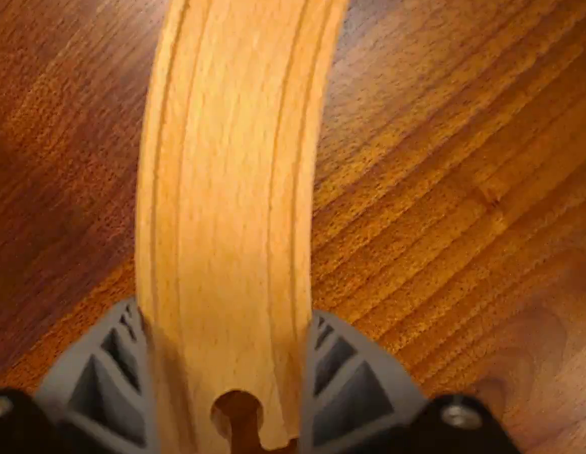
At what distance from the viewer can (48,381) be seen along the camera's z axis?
3.46 inches

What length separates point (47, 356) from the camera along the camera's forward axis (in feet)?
0.499

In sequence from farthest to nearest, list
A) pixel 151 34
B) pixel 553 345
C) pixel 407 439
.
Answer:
pixel 553 345, pixel 151 34, pixel 407 439

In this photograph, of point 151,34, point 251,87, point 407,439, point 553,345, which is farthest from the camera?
point 553,345

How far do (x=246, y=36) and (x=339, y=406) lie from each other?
80 millimetres

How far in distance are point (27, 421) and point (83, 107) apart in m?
0.100

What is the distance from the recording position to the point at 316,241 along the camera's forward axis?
155mm

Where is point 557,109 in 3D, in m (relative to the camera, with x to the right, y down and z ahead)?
(0.086, -0.037, 0.157)

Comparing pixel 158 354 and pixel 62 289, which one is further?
pixel 62 289

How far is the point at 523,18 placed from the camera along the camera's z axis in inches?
6.00

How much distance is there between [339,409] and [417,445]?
0.064ft

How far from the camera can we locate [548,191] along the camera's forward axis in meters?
0.160

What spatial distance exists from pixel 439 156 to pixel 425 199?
0.55 inches

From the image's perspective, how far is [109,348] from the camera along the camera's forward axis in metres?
0.102

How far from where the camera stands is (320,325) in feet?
0.376

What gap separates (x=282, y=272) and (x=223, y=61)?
5.1 cm

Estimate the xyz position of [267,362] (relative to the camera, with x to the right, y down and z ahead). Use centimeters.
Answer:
(-0.6, 3.3, 12.1)

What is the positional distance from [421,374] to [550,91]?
99 mm

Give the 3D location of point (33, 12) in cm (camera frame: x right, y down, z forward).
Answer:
(-8.1, -6.8, 13.8)

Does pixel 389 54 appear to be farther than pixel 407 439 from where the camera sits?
Yes

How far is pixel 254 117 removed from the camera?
110mm

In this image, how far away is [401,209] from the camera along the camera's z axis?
0.513 ft

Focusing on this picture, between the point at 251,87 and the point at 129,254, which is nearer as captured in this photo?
the point at 251,87
